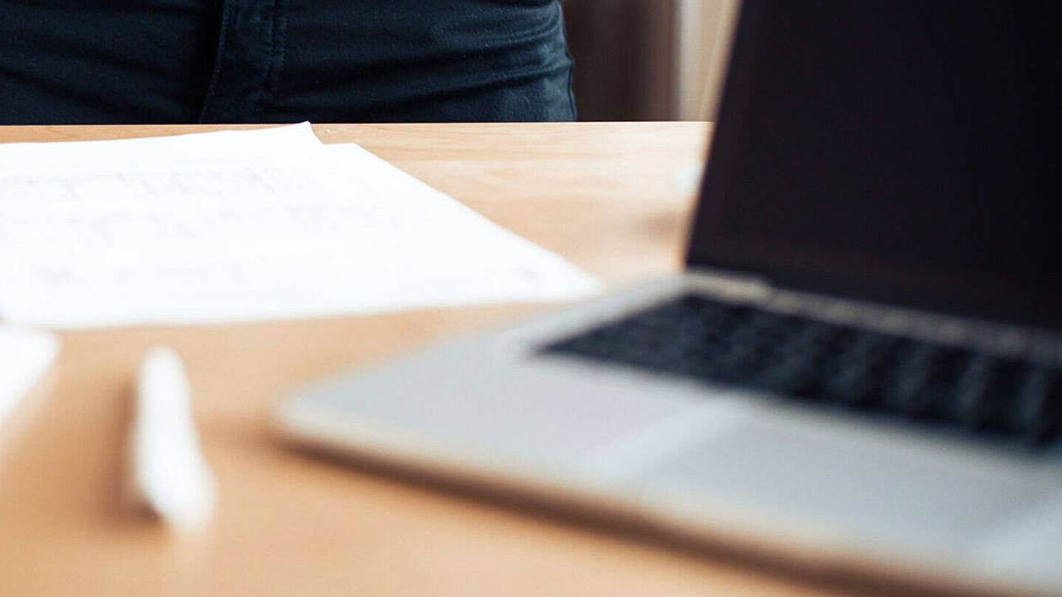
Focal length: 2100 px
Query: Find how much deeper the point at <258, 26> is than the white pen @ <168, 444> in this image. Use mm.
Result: 582 millimeters
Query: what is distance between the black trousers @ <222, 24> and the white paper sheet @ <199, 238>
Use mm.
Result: 396 millimeters
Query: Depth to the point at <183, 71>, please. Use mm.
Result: 1262 millimeters
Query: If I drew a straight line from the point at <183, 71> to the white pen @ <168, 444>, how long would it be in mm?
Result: 615 millimeters
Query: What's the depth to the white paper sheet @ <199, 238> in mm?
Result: 851 millimeters
